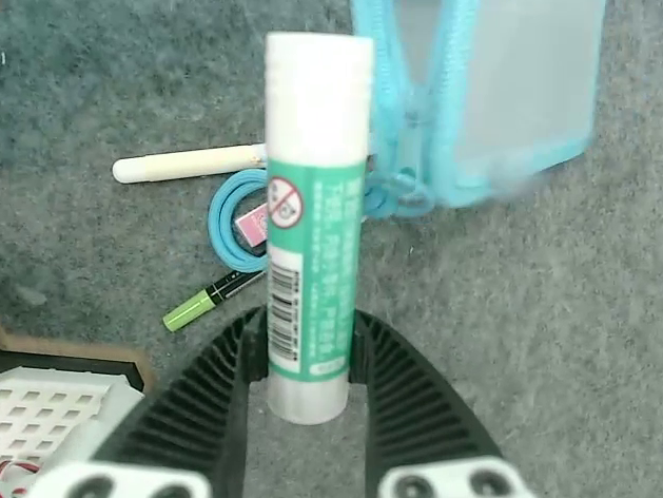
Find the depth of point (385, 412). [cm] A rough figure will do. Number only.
9

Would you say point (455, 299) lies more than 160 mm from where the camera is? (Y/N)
Y

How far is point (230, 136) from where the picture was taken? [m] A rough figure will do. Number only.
0.24

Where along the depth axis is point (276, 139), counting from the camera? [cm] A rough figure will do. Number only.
10

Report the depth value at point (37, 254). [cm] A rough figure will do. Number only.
22

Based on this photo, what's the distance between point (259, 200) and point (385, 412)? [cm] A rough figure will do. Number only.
17

